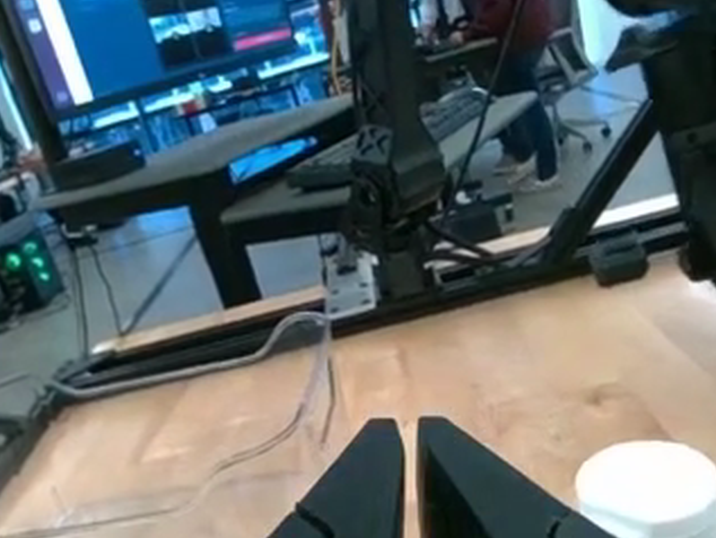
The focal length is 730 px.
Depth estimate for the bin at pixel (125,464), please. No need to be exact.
approx. 22 in
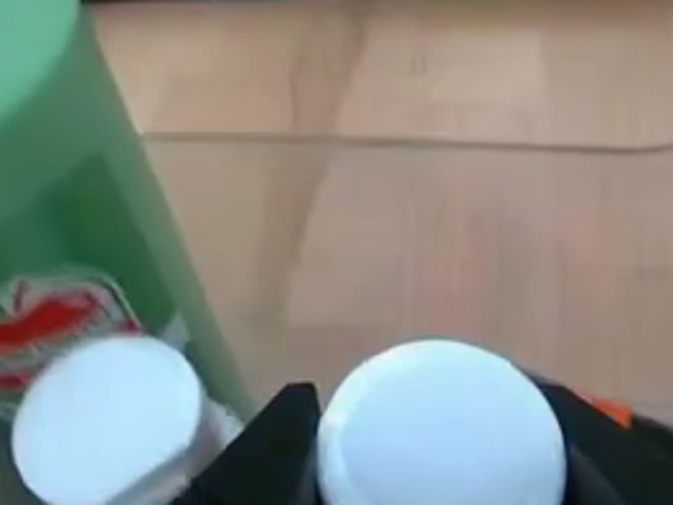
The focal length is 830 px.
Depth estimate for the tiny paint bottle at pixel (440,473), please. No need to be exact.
approx. 3 in
